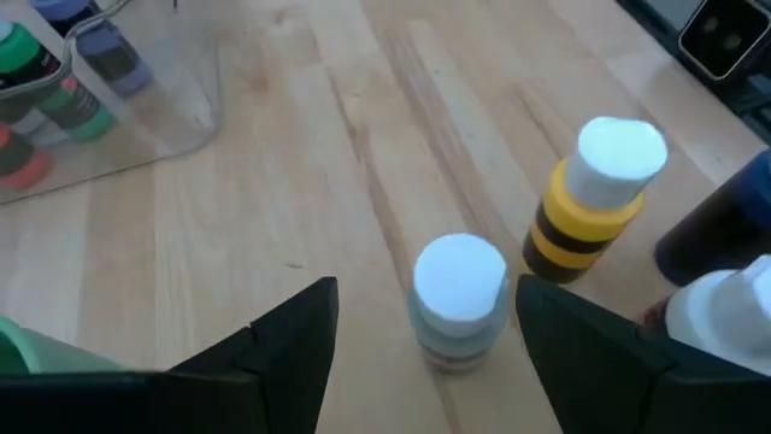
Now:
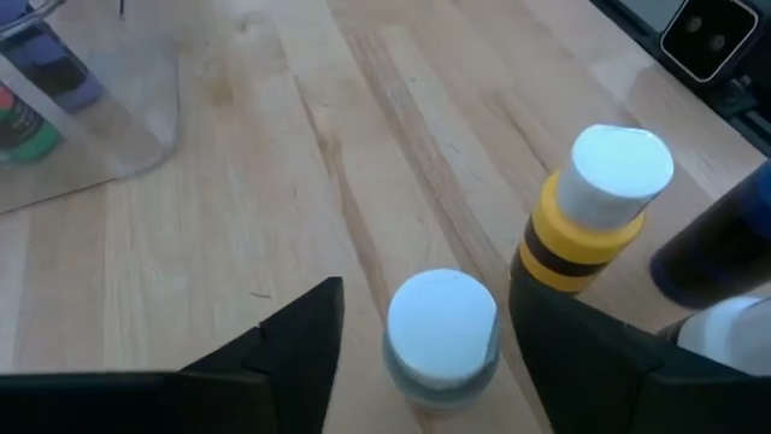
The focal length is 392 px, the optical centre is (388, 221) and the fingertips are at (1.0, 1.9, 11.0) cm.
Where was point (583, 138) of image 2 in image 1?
[589, 127]
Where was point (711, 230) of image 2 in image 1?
[707, 216]
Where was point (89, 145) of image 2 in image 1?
[139, 127]
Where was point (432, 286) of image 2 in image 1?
[451, 247]
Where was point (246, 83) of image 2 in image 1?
[281, 72]
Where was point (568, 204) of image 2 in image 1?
[574, 186]
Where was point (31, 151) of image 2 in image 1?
[89, 131]
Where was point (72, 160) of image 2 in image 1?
[124, 141]
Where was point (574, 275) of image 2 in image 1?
[580, 252]
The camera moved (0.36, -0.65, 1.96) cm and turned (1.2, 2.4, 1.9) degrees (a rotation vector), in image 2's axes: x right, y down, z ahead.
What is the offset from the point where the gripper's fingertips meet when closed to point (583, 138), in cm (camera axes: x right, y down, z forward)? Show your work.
Same point in image 1: (589, 127)
Lens distortion: small
Corrected for the turn = (589, 127) rotated by (-1.2, -2.4, -1.9) degrees = (565, 131)
Disparity in x = 565 − 583 = -18 px
Pixels from centre = 565 − 388 = 177 px
Depth = (focal length × move right − pixels from centre × move ahead) ÷ disparity = (392 × 0.36 − 177 × 1.96) ÷ (-18) = (141.12 − 346.92) ÷ (-18) = -205.8 ÷ (-18) = 11.4 cm
Right of the camera = (x − centre x) × depth ÷ focal length = (583 − 388) × 11.4 ÷ 392 = 5.7 cm
Down from the camera = (y − centre y) × depth ÷ focal length = (138 − 221) × 11.4 ÷ 392 = -2.4 cm
Offset = (right, down, depth) − fingertips = (5.7, -2.4, 11.4) − (1.0, 1.9, 11.0) = (4.7, -4.3, 0.4) cm
Between the fingers? no
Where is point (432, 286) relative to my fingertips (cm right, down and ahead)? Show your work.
Same point in image 1: (451, 247)
Lens distortion: small
Corrected for the turn = (451, 247) rotated by (-1.2, -2.4, -1.9) degrees = (435, 253)
Disparity in y = 253 − 286 = -33 px
Pixels from centre = 253 − 221 = 32 px
Depth = (focal length × move down − pixels from centre × move ahead) ÷ disparity = (392 × (-0.65) − 32 × 1.96) ÷ (-33) = (-254.8 − 62.72) ÷ (-33) = -317.52 ÷ (-33) = 9.6 cm
Right of the camera = (x − centre x) × depth ÷ focal length = (432 − 388) × 9.6 ÷ 392 = 1.1 cm
Down from the camera = (y − centre y) × depth ÷ focal length = (286 − 221) × 9.6 ÷ 392 = 1.6 cm
Offset = (right, down, depth) − fingertips = (1.1, 1.6, 9.6) − (1.0, 1.9, 11.0) = (0.1, -0.3, -1.4) cm
Between the fingers? yes
